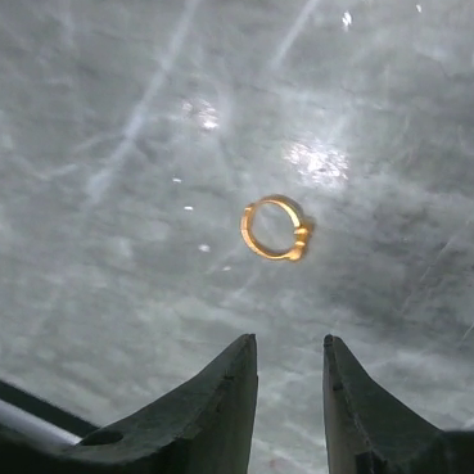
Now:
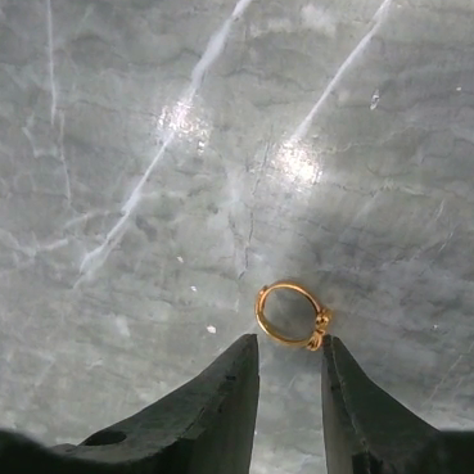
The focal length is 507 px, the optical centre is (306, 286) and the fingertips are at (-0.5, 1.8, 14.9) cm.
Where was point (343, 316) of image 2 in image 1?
[321, 230]
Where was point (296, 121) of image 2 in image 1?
[277, 44]
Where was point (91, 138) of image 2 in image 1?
[99, 66]
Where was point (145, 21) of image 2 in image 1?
out of view
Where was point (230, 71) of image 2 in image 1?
out of view
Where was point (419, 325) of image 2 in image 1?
[390, 238]
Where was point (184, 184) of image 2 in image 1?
[180, 107]
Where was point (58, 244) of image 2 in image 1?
[68, 169]
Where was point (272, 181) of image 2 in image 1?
[258, 102]
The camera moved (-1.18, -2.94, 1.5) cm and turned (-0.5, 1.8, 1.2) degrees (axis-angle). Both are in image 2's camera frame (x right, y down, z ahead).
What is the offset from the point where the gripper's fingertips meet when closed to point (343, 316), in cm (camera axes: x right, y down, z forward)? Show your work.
Match in image 1: (321, 230)
Lens distortion: small
Without the rotation = (321, 230) rotated by (0.5, -1.8, -1.2) degrees = (304, 225)
Disparity in y = 225 - 316 = -91 px
Pixels from centre = 225 - 286 = -61 px
Depth = (focal length * move down - pixels from centre * move ahead) / disparity = (507 * (-2.94) - (-61) * 1.5) / (-91) = (-1490.58 - (-91.5)) / (-91) = -1399.08 / (-91) = 15.4 cm
Right of the camera = (x - centre x) * depth / focal length = (343 - 306) * 15.4 / 507 = 1.1 cm
Down from the camera = (y - centre y) * depth / focal length = (316 - 286) * 15.4 / 507 = 0.9 cm
Offset = (right, down, depth) - fingertips = (1.1, 0.9, 15.4) - (-0.5, 1.8, 14.9) = (1.6, -0.9, 0.5) cm
Would closing now pinch that exact spot? maybe
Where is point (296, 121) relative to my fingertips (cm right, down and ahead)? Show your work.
Match in image 1: (277, 44)
Lens distortion: small
Without the rotation = (277, 44) rotated by (0.5, -1.8, -1.2) degrees = (256, 39)
Disparity in y = 39 - 121 = -82 px
Pixels from centre = 39 - 286 = -247 px
Depth = (focal length * move down - pixels from centre * move ahead) / disparity = (507 * (-2.94) - (-247) * 1.5) / (-82) = (-1490.58 - (-370.5)) / (-82) = -1120.08 / (-82) = 13.7 cm
Right of the camera = (x - centre x) * depth / focal length = (296 - 306) * 13.7 / 507 = -0.3 cm
Down from the camera = (y - centre y) * depth / focal length = (121 - 286) * 13.7 / 507 = -4.5 cm
Offset = (right, down, depth) - fingertips = (-0.3, -4.5, 13.7) - (-0.5, 1.8, 14.9) = (0.2, -6.3, -1.2) cm
Would closing now pinch that exact spot? no
